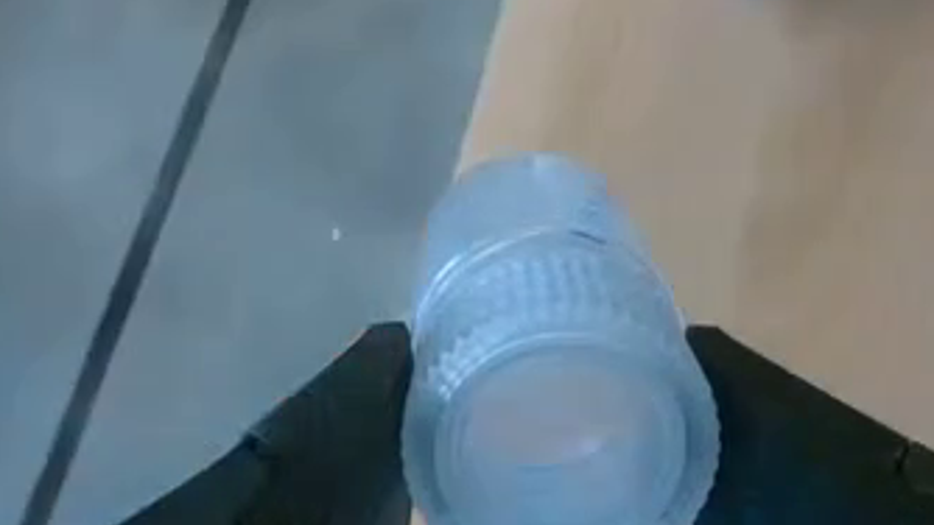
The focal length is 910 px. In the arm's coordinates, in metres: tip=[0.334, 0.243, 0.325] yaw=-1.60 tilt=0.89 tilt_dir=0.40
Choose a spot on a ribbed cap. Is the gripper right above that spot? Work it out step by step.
Ribbed cap: pixel (557, 375)
Where the gripper would land: (562, 371)
Gap right in the image ≈ 0.008 m
Gap up in the image ≈ -0.007 m
Image right, in the arm's axes = (cos(yaw), sin(yaw)) = (cos(-1.60), sin(-1.60)) = (-0.029, -1.000)
Image up, in the arm's axes = (-sin(yaw), cos(yaw)) = (1.000, -0.029)
Move = gap right * image right + gap up * image up = 0.008 * (-0.029, -1.000) + (-0.007) * (1.000, -0.029) = (-0.007, -0.008) m
New position = tip + move = (0.334, 0.243) + (-0.007, -0.008) = (0.327, 0.235) m
Distance to move = sqrt((-0.007)^2 + (-0.008)^2) = 0.011 m
Lined up (within 0.02 m)? 0.011 < 0.02, so yes
